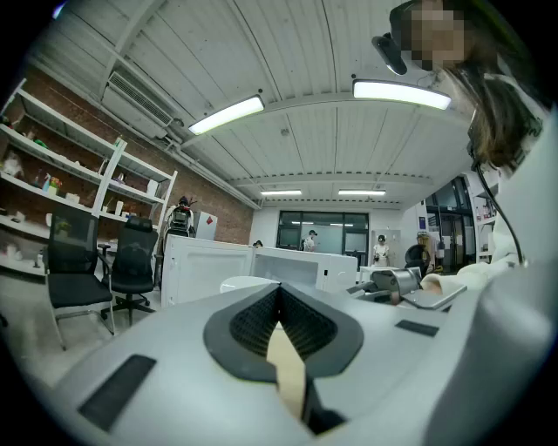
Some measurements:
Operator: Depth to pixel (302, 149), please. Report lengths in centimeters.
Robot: 247.8 centimeters
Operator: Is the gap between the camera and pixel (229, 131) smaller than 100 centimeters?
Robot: nope
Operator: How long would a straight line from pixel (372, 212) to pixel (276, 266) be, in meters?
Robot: 4.766 meters
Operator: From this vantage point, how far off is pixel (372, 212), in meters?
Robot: 4.142 meters
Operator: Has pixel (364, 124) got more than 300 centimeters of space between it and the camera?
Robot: nope
